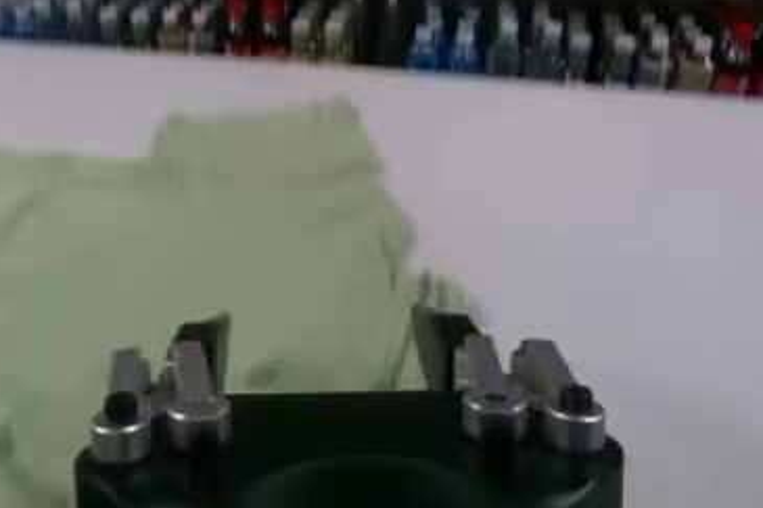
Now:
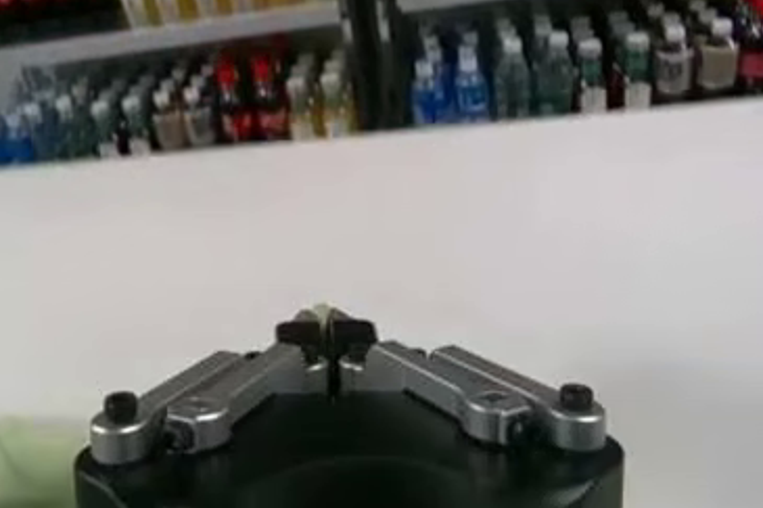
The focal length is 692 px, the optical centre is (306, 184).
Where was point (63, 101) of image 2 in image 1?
[74, 2]
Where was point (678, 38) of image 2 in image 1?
[661, 48]
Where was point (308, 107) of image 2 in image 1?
[308, 50]
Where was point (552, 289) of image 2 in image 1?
[494, 213]
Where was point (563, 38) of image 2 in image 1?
[557, 29]
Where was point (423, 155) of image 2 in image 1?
[408, 95]
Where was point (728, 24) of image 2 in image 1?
[709, 44]
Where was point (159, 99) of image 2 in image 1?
[168, 17]
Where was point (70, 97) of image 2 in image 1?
out of view
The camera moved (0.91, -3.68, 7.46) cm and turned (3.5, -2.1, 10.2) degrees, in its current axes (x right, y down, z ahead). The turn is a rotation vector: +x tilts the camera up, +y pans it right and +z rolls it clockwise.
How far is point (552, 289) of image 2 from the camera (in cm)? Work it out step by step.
In image 1: (494, 213)
Lens distortion: small
With the camera's turn undone = (494, 213) rotated by (-3.5, 2.1, -10.2) degrees = (528, 219)
Parallax in y = 219 - 289 = -70 px
Pixels from centre = 219 - 184 = 35 px
Depth = (focal length × move down - pixels from centre × move ahead) / parallax = (692 × (-3.68) - 35 × 7.46) / (-70) = (-2546.56 - 261.1) / (-70) = -2807.66 / (-70) = 40.1 cm
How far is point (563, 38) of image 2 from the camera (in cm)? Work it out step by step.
In image 1: (557, 29)
Lens distortion: small
With the camera's turn undone = (557, 29) rotated by (-3.5, 2.1, -10.2) degrees = (554, 27)
Parallax in y = 27 - 38 = -11 px
Pixels from centre = 27 - 184 = -157 px
Depth = (focal length × move down - pixels from centre × move ahead) / parallax = (692 × (-3.68) - (-157) × 7.46) / (-11) = (-2546.56 - (-1171.22)) / (-11) = -1375.34 / (-11) = 125.0 cm
